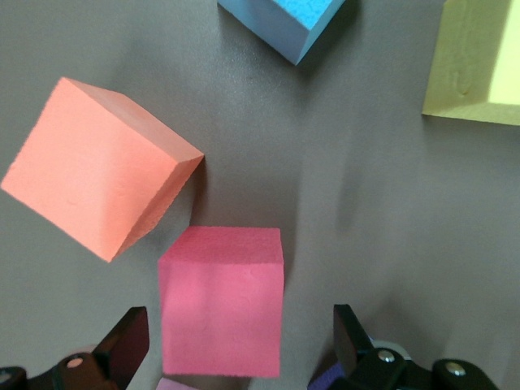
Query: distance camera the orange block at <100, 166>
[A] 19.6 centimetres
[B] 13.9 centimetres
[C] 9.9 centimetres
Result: B
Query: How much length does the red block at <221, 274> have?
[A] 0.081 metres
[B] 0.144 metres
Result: A
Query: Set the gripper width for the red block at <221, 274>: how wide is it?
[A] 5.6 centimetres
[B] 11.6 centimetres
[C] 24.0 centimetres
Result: A
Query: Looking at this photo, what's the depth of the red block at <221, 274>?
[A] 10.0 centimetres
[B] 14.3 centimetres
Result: B
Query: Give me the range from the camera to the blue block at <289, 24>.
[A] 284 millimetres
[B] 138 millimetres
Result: B
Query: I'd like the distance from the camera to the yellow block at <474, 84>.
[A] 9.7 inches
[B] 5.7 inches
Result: B
